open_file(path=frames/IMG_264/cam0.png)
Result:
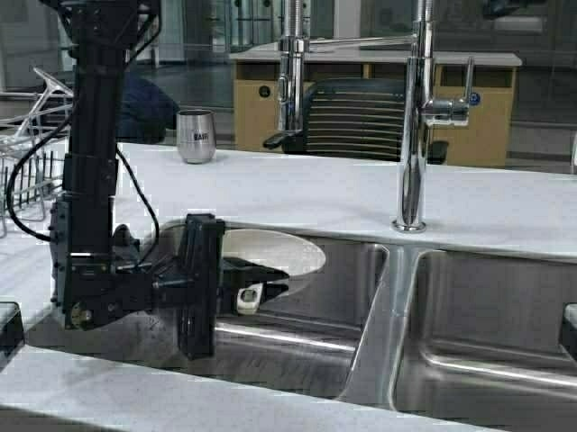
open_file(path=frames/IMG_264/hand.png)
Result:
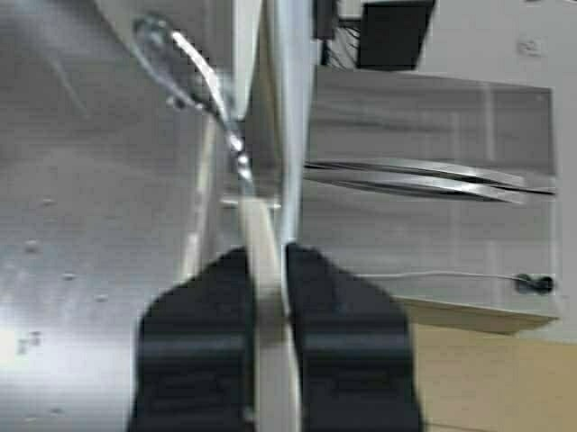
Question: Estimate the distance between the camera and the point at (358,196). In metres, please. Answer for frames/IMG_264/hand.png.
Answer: About 1.87 m.

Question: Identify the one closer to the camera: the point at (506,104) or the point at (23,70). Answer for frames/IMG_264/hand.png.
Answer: The point at (23,70).

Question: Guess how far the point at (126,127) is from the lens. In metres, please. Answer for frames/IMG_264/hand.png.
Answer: About 0.33 m.

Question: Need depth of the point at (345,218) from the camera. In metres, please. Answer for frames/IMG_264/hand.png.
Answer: About 1.86 m.

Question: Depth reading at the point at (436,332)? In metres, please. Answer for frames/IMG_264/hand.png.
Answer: About 2.01 m.

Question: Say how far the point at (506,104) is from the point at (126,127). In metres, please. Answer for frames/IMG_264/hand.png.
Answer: About 1.84 m.

